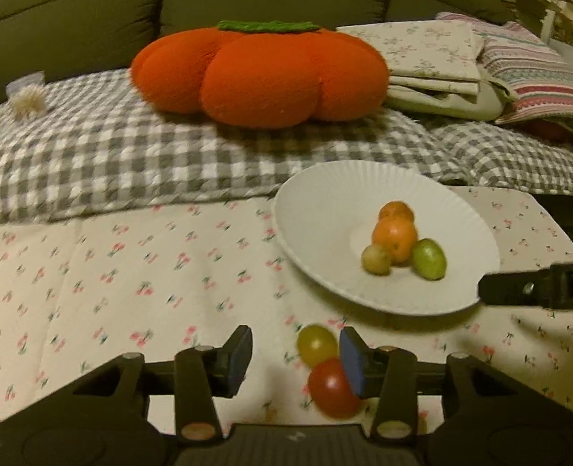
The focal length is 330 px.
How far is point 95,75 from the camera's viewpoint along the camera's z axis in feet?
1.980

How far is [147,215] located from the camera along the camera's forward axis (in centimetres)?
32.3

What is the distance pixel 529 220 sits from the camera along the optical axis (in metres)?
0.363

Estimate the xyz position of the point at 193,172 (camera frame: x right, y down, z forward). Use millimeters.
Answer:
(-98, -64, 338)

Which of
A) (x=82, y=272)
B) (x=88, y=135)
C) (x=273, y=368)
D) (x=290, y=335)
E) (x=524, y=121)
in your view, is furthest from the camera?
(x=524, y=121)

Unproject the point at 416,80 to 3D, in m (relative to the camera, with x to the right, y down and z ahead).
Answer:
(0.229, -0.277, 0.518)

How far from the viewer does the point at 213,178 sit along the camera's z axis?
340mm

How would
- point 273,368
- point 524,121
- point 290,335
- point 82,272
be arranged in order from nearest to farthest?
point 273,368
point 290,335
point 82,272
point 524,121

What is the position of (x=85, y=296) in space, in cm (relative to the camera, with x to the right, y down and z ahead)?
(-17.2, 5.1, 24.3)

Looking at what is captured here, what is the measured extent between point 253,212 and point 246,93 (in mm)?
122

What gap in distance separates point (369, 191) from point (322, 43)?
19.1cm

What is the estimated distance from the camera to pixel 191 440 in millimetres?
55

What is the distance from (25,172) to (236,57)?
0.276 m

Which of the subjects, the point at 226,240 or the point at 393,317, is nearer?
the point at 393,317

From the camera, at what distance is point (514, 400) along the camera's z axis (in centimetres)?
5.8

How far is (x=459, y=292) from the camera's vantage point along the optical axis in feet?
0.767

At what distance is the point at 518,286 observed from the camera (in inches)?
5.67

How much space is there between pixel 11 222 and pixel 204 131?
25.9 cm

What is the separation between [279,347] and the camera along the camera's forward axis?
22.3 centimetres

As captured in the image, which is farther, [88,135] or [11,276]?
[88,135]

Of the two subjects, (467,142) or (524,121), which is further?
(524,121)

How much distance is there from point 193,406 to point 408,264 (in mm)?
264

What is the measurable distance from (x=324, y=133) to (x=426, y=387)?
0.353 meters
